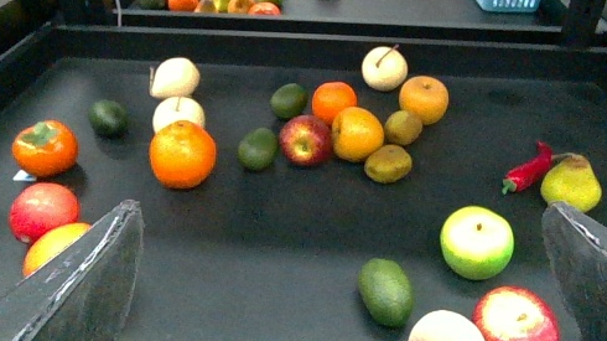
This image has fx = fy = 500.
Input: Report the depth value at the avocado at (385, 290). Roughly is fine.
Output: 527 mm
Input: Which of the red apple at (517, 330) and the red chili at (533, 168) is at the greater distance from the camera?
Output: The red chili
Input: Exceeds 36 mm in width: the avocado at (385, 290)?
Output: Yes
